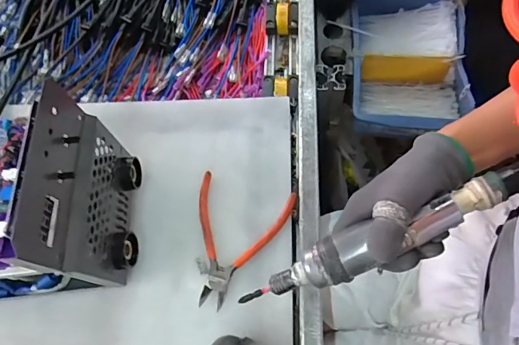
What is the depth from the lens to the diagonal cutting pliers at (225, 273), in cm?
47.2
